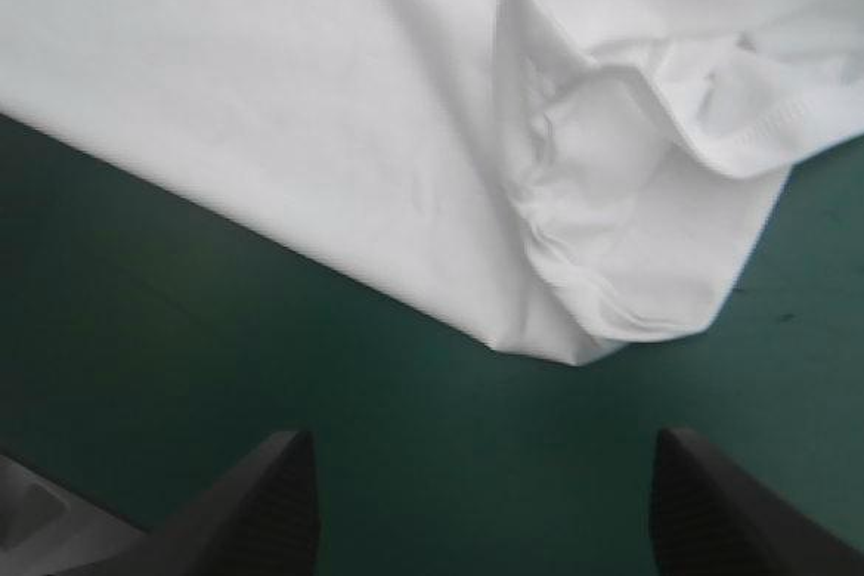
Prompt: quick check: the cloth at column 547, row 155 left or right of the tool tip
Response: Easy: right.

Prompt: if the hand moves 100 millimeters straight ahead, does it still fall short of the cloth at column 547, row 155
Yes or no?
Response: Yes

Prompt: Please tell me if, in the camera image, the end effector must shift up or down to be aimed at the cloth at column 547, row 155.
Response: Up, toward the cloth at column 547, row 155.

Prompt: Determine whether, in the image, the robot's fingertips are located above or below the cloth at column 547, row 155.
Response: The robot's fingertips appear below the cloth at column 547, row 155 in the image.

